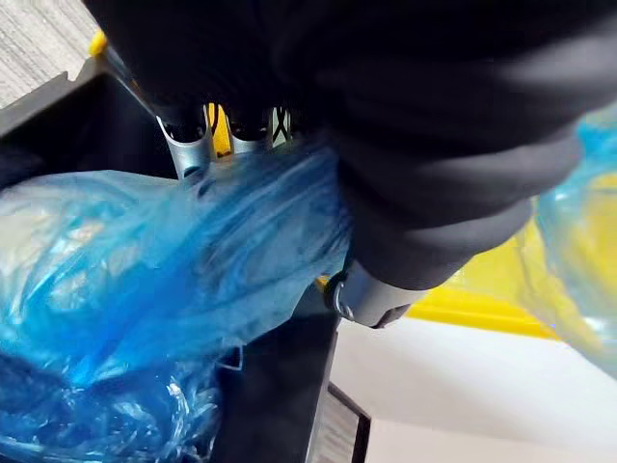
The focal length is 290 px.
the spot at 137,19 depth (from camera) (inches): 3
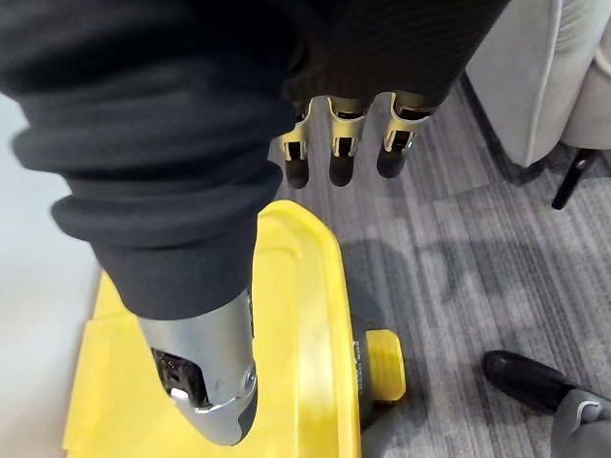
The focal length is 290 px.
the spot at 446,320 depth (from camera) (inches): 22
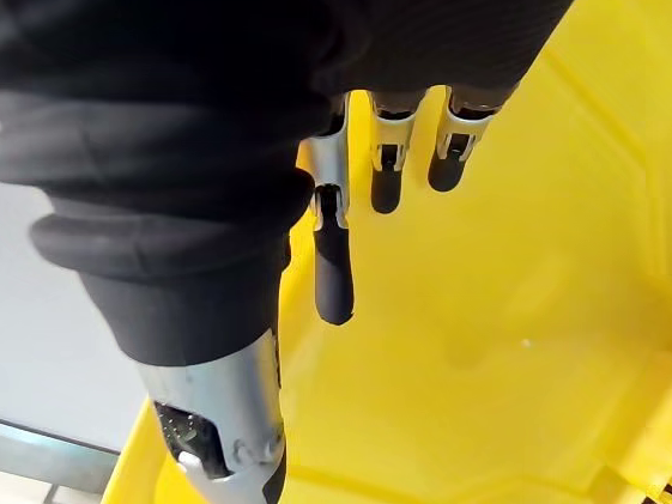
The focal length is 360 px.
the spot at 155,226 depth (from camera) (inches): 2
